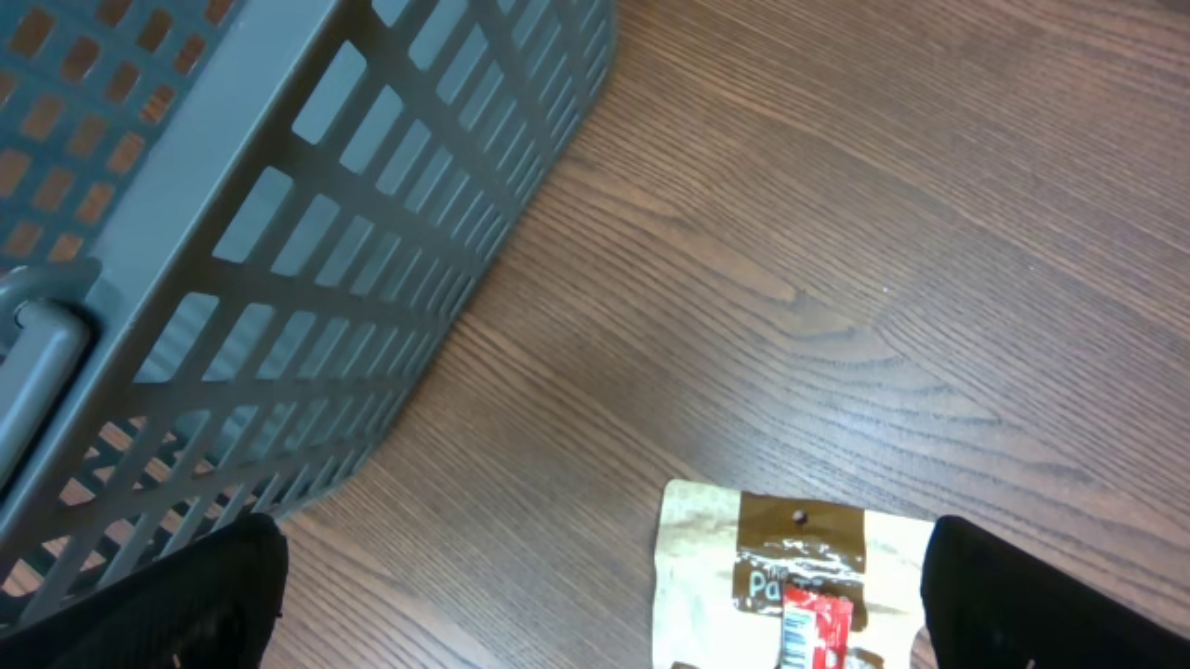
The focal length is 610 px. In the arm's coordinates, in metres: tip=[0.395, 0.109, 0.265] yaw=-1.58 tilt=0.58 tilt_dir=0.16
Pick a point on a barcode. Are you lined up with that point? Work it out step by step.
Barcode: at (800, 621)
Where the gripper would land: (644, 444)
Offset right in the image ≈ 0.083 m
Offset up in the image ≈ -0.088 m
Image right, in the arm's axes = (cos(yaw), sin(yaw)) = (cos(-1.58), sin(-1.58)) = (-0.009, -1.000)
Image up, in the arm's axes = (-sin(yaw), cos(yaw)) = (1.000, -0.009)
Move = offset right * image right + offset up * image up = 0.083 * (-0.009, -1.000) + (-0.088) * (1.000, -0.009) = (-0.089, -0.082) m
Goal = tip + move = (0.395, 0.109) + (-0.089, -0.082) = (0.306, 0.027) m
Length of the move = sqrt((-0.089)^2 + (-0.082)^2) = 0.121 m
Lined up (within 0.02 m)? 0.121 >= 0.02, so no
